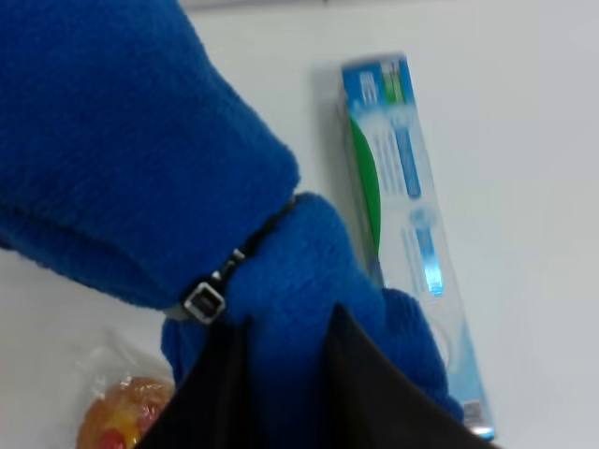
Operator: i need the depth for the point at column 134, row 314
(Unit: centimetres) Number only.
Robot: 36.0
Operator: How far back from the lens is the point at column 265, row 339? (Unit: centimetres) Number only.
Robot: 9.9
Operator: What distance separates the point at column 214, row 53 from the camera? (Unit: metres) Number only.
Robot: 0.380
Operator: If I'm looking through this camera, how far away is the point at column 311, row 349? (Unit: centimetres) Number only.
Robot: 10.0
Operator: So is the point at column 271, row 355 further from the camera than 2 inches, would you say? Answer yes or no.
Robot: Yes.
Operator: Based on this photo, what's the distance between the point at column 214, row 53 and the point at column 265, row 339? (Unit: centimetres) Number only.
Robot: 31.6
